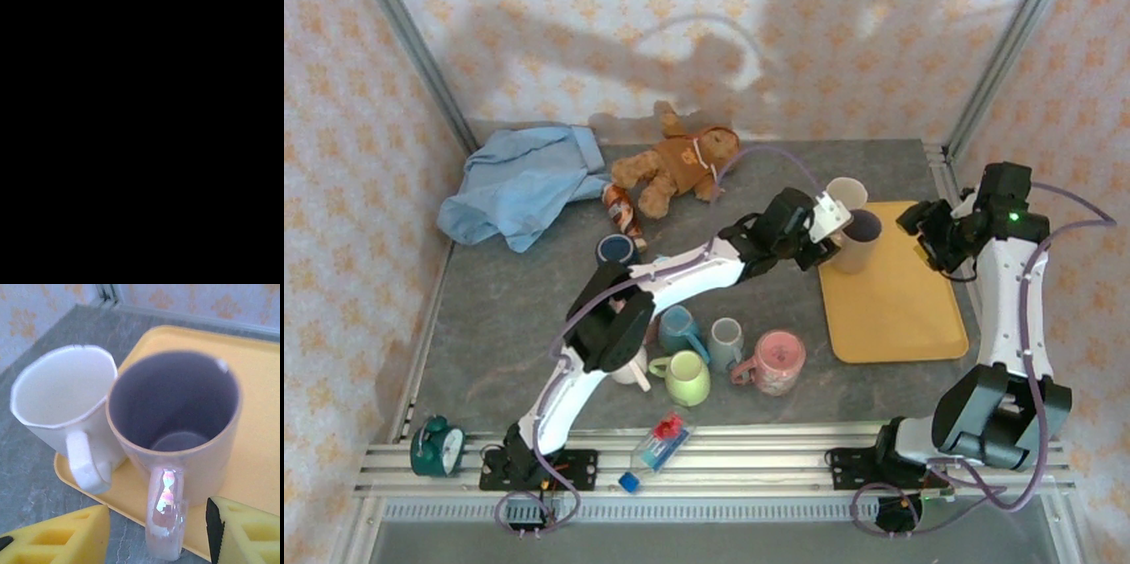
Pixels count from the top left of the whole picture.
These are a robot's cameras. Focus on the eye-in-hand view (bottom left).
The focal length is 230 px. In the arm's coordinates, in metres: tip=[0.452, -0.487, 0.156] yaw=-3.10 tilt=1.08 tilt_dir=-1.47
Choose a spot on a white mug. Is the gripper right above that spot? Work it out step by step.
White mug: pixel (64, 391)
Spot straight below the gripper: (165, 527)
Offset right in the picture ≈ -0.085 m
Offset up in the picture ≈ 0.115 m
Picture right, in the arm's axes = (cos(yaw), sin(yaw)) = (cos(-3.10), sin(-3.10)) = (-0.999, -0.042)
Picture up, in the arm's axes = (-sin(yaw), cos(yaw)) = (0.042, -0.999)
Move = offset right · picture right + offset up · picture up = -0.085 · (-0.999, -0.042) + 0.115 · (0.042, -0.999) = (0.090, -0.111) m
New position = tip + move = (0.452, -0.487) + (0.090, -0.111) = (0.542, -0.598) m
Length of the move = √(0.090² + (-0.111)²) = 0.143 m
Lined up (within 0.02 m)? 0.143 ≥ 0.02, so no
